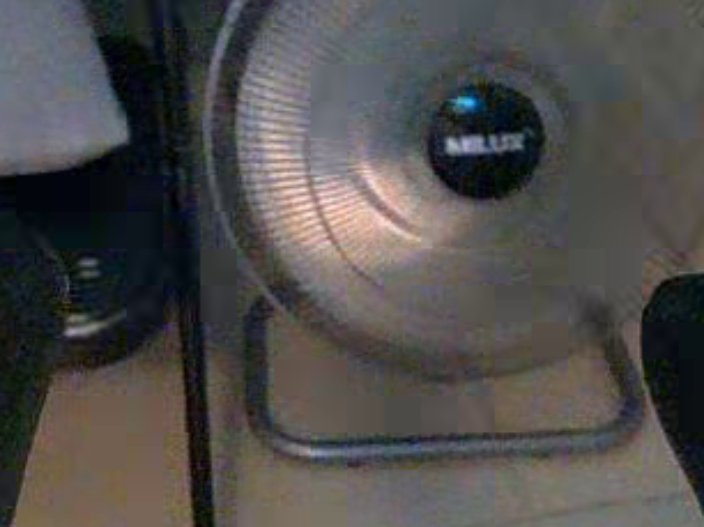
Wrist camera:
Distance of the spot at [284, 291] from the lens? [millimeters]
795 mm

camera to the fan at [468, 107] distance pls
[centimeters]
73 cm

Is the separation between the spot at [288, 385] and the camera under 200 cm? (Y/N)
Y

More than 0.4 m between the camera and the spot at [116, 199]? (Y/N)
Y

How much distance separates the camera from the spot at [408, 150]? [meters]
0.74 m

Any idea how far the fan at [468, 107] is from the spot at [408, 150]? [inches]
2 in

